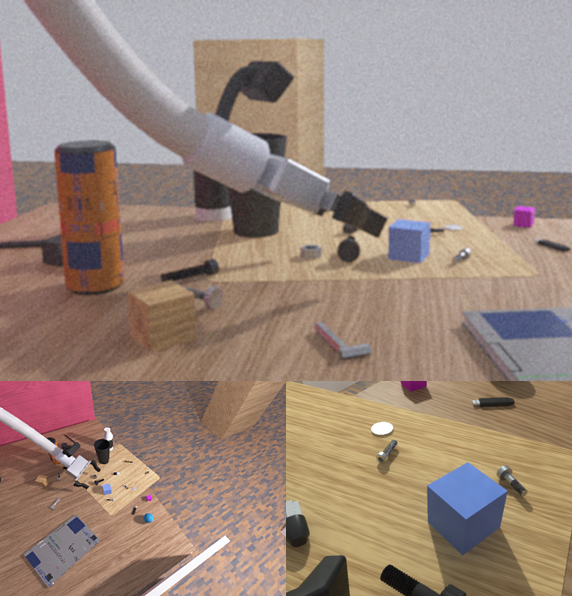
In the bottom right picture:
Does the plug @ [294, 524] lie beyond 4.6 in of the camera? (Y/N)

Y

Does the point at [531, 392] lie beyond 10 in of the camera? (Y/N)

Y

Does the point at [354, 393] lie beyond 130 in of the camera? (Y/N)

N

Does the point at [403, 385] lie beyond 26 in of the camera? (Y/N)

N

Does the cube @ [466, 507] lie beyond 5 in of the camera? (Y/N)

Y

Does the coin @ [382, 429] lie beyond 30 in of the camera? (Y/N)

N

